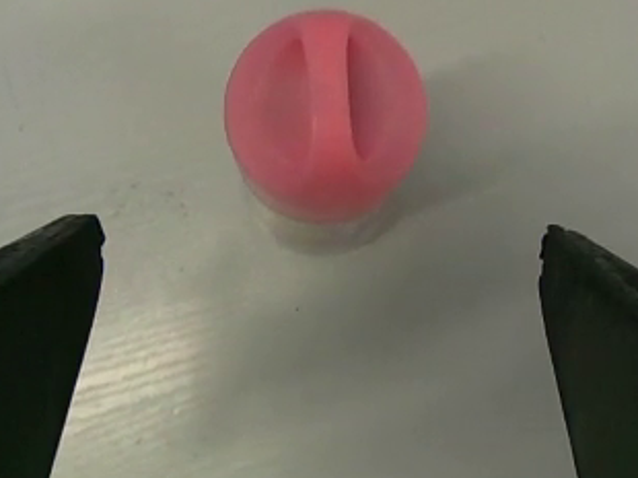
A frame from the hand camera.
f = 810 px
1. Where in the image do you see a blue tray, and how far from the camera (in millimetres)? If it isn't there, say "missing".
missing
2. The upright pink-capped cylinder — depth? Tell me briefly. If it isn't there, say "missing".
Its depth is about 155 millimeters.
3. What's the depth of the point at [566, 357] in this frame? Tell me briefly.
I'd say 133 millimeters.
